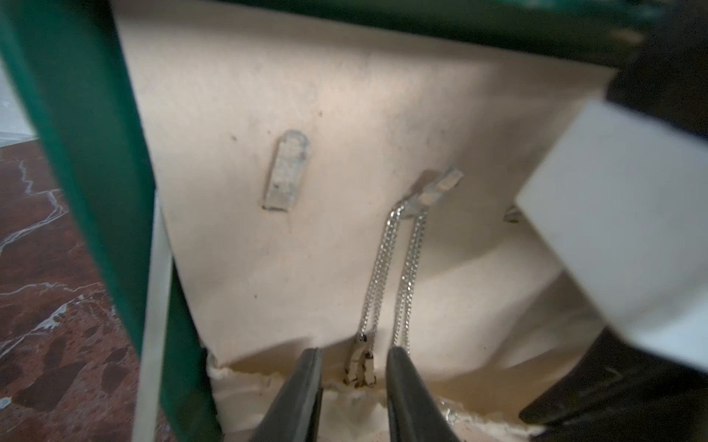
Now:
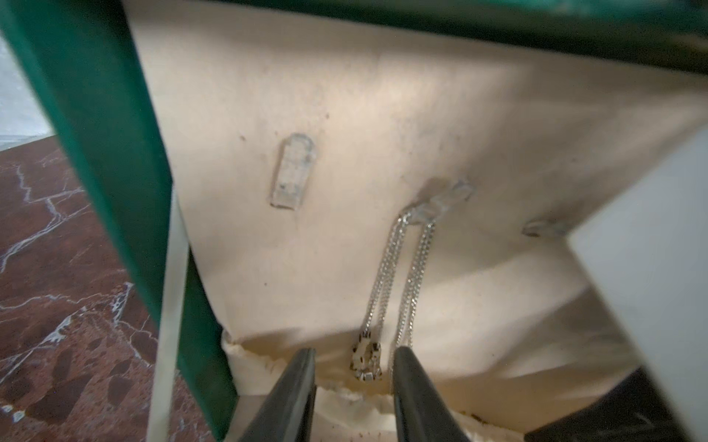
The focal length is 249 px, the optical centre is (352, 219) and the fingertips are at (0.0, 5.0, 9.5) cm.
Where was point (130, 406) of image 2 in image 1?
[125, 394]
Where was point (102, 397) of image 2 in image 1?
[96, 385]
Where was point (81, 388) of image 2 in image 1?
[74, 375]
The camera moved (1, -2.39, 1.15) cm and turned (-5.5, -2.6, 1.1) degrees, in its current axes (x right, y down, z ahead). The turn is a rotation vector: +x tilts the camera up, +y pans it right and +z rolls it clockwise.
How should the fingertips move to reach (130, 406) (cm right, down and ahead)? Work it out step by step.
Match in image 1: (125, 394)
Lens distortion: small
Without the rotation = (125, 394) rotated by (5.5, 2.6, -1.1) degrees = (160, 359)
Shift in y = 359 - 406 = -47 px
Pixels from centre = 359 - 219 = 140 px
Depth = (focal length * move down - pixels from centre * move ahead) / shift = (249 * (-2.39) - 140 * 1.15) / (-47) = (-595.11 - 161) / (-47) = -756.11 / (-47) = 16.1 cm
Right of the camera: about -14.4 cm
Down from the camera: about 11.4 cm
Offset = (right, down, depth) - fingertips = (-14.4, 11.4, 16.1) - (0.0, 5.0, 9.5) = (-14.4, 6.4, 6.6) cm
Between the fingers? no
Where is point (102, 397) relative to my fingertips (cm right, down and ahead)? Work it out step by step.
Match in image 1: (96, 385)
Lens distortion: small
Without the rotation = (96, 385) rotated by (5.5, 2.6, -1.1) degrees = (134, 351)
Shift in y = 351 - 397 = -46 px
Pixels from centre = 351 - 219 = 132 px
Depth = (focal length * move down - pixels from centre * move ahead) / shift = (249 * (-2.39) - 132 * 1.15) / (-46) = (-595.11 - 151.8) / (-46) = -746.91 / (-46) = 16.2 cm
Right of the camera: about -16.4 cm
Down from the camera: about 10.9 cm
Offset = (right, down, depth) - fingertips = (-16.4, 10.9, 16.2) - (0.0, 5.0, 9.5) = (-16.4, 5.9, 6.7) cm
Between the fingers? no
